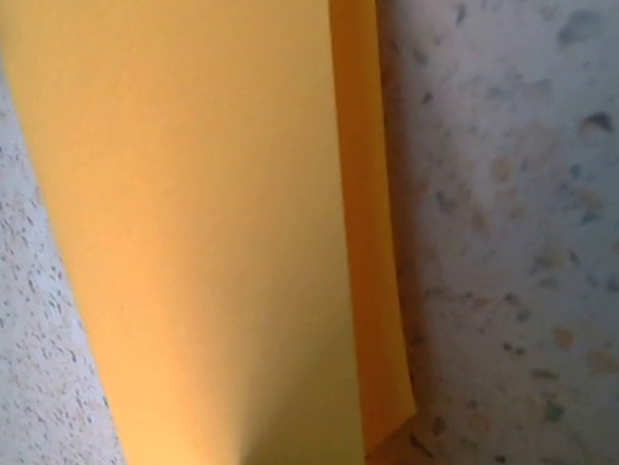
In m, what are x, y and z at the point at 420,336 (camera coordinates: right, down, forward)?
(0.014, 0.013, 0.077)

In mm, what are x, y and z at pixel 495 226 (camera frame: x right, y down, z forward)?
(20, -1, 65)

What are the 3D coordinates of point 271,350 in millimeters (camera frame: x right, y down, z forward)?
(-6, 17, 88)

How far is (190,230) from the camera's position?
97 millimetres

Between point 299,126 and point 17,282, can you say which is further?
point 17,282

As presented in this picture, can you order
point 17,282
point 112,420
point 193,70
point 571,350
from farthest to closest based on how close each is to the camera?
point 17,282
point 112,420
point 193,70
point 571,350

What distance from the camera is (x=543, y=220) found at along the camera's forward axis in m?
0.06

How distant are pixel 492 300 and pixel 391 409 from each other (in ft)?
0.07

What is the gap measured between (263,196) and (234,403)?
3.9 cm

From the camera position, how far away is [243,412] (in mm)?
99

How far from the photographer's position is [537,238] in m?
0.06

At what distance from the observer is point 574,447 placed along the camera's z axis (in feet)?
0.21

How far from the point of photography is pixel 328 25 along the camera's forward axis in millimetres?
67

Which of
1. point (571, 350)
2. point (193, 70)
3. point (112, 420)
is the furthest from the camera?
point (112, 420)

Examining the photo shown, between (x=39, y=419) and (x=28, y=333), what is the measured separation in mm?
42

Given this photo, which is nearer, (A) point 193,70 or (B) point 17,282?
(A) point 193,70

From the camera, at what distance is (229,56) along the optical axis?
0.08 meters

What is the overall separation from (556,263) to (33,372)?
189 mm

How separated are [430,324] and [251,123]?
0.112 ft

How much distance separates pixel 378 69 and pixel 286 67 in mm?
11

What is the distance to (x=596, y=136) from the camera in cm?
5.6

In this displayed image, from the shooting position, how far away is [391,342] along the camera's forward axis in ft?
0.25

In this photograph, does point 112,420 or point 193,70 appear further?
point 112,420
